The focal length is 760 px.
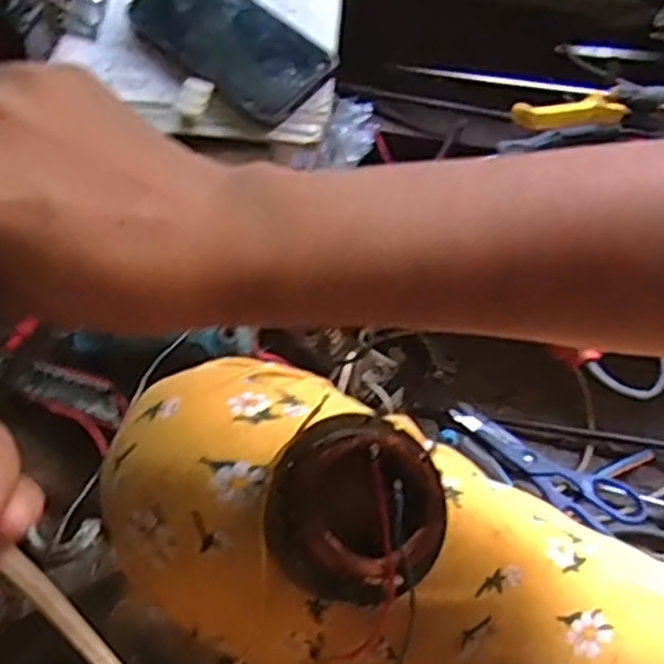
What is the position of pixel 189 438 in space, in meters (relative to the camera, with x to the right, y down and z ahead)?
(-0.066, 0.049, 0.350)

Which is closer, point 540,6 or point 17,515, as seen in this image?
point 17,515

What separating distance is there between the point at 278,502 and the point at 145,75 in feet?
1.313

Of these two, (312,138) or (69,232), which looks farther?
(312,138)

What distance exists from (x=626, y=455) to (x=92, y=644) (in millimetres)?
651

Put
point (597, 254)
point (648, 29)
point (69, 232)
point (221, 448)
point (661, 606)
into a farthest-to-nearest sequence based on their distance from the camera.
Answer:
point (648, 29)
point (661, 606)
point (221, 448)
point (597, 254)
point (69, 232)

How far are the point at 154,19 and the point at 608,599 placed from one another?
51.1cm

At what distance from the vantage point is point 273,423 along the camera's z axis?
0.360 metres

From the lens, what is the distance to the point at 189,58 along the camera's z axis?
58.1 cm

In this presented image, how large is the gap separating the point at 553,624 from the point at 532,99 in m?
0.566

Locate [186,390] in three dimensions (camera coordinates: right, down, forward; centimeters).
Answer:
(-7.1, 2.8, 37.1)

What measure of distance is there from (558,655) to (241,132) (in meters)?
0.398

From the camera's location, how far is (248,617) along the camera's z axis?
362mm

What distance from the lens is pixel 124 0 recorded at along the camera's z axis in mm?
601

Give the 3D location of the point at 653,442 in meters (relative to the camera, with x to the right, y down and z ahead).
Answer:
(0.325, 0.112, 0.779)

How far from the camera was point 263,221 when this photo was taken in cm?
23.6

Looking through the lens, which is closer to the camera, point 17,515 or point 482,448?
point 17,515

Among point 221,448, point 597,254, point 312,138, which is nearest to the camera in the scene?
point 597,254

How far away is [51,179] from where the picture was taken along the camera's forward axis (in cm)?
20.6

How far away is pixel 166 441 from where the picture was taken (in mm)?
352

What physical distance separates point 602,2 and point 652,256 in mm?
646

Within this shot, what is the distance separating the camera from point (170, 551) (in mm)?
351

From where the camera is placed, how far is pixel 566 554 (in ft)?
1.264
